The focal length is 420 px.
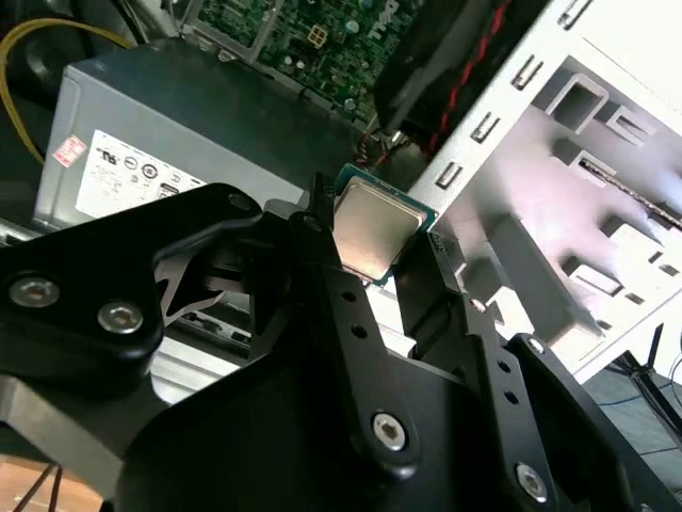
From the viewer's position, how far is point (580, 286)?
15.59 inches

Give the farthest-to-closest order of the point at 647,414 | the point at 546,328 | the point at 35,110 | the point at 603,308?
the point at 647,414, the point at 603,308, the point at 35,110, the point at 546,328

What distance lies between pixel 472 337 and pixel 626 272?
0.369m

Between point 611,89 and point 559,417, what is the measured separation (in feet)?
0.983

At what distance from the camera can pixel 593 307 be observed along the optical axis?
41.2 centimetres

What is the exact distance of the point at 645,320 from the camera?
0.427 m

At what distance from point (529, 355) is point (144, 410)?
0.296ft

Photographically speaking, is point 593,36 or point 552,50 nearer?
point 552,50

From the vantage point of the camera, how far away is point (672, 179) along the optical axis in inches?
13.33

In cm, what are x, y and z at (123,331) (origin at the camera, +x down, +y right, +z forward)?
(1.2, -3.3, 6.3)

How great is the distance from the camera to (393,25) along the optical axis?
0.904 ft

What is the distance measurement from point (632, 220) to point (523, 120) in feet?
0.458

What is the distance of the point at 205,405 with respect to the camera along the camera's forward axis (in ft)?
0.203

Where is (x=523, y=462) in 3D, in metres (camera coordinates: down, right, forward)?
(0.035, 0.031, 0.070)

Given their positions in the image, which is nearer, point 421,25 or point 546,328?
point 421,25

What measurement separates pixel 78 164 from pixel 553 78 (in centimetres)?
28.7

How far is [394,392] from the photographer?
0.070 metres

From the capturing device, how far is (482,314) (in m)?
0.115

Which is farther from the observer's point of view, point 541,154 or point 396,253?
point 541,154

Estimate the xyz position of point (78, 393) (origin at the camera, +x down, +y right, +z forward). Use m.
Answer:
(0.021, -0.039, 0.062)

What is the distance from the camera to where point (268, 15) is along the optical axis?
26.6cm

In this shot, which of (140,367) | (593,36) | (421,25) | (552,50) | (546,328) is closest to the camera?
(140,367)

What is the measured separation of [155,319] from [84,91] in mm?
142
